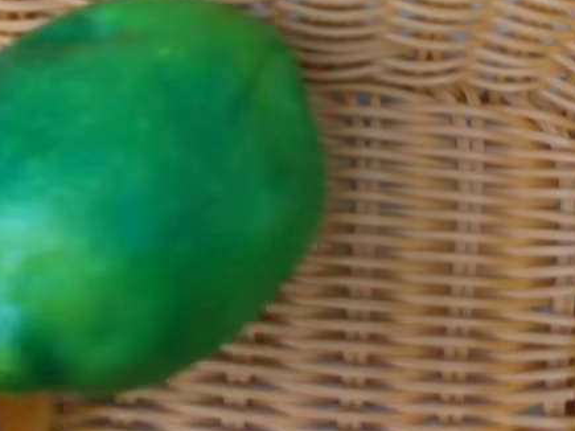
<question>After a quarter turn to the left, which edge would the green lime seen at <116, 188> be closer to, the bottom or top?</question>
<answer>Bottom</answer>
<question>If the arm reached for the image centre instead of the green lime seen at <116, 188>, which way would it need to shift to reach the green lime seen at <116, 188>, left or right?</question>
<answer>Left</answer>
